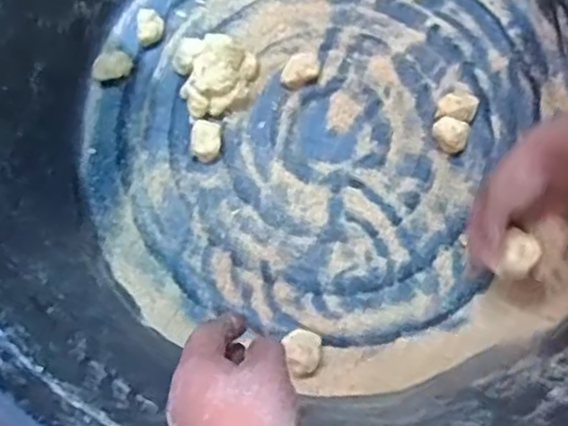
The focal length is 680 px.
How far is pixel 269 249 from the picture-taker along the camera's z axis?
2.272 feet

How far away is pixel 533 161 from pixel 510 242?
86 mm

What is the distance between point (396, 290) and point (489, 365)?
118 mm

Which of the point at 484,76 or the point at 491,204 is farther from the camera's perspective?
the point at 484,76

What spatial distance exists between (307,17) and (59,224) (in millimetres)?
343

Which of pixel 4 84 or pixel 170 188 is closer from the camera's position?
pixel 4 84

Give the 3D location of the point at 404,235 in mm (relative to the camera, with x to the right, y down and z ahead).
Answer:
(124, 23, 692)

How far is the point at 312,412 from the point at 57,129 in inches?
14.63

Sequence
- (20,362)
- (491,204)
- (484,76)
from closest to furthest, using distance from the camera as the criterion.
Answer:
1. (20,362)
2. (491,204)
3. (484,76)

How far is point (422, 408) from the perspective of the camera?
576mm

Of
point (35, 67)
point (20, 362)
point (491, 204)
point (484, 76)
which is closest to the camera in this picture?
point (20, 362)

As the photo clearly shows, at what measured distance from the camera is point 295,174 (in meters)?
0.71

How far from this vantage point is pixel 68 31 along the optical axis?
0.69 m

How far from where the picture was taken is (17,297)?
51.2 centimetres

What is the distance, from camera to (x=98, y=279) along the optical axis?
2.142 ft

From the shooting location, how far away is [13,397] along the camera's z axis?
0.42 meters

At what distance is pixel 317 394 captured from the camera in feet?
2.15

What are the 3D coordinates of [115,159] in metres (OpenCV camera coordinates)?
(-0.175, -0.055, 0.717)

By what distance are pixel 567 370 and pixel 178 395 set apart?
32.3cm

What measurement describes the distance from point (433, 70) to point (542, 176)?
8.59 inches

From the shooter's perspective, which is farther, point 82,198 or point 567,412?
point 82,198

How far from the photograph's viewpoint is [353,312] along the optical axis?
2.226ft

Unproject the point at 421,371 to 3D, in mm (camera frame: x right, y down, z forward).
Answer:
(136, 158, 665)
